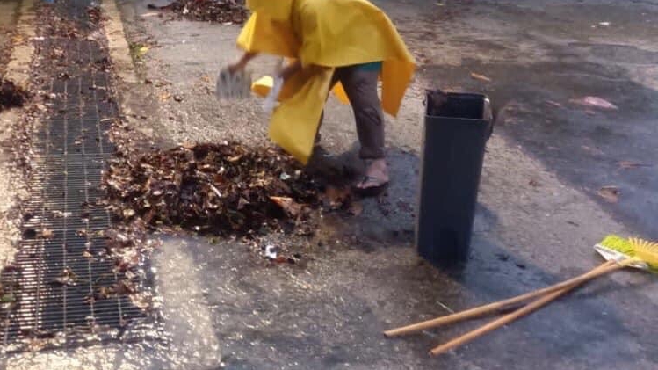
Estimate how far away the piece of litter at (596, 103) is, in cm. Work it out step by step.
Endpoints: (570, 99), (617, 107)
True size ~ 38.7 cm
Size in pixels = sqrt((617 - 570)**2 + (107 - 99)**2) = 48 px
Focal length ~ 850 px
Depth = focal length * true size / size in pixels = 850 * 38.7 / 48 = 685.3 cm
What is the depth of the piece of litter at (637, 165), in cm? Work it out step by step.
Endpoints: (617, 164), (653, 164)
True size ~ 23.3 cm
Size in pixels = 653 - 617 = 36 px
Depth = focal length * true size / size in pixels = 850 * 23.3 / 36 = 550.1 cm
